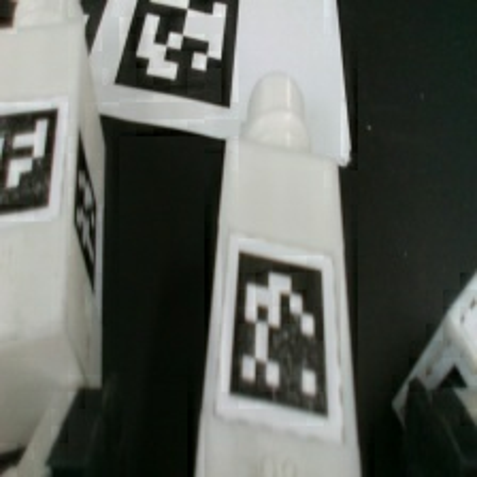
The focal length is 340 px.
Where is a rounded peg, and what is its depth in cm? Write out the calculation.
Location: (277, 103)
Edges: (250, 105), (302, 115)
Size in the image = √((302 - 250)² + (115 - 105)²) = 53 px
True size ≈ 1.6 cm
Depth = focal length × true size / size in the image = 340 × 1.6 / 53 = 10.3 cm
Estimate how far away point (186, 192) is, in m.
0.122
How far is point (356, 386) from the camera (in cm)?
10.1
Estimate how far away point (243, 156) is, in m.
0.089
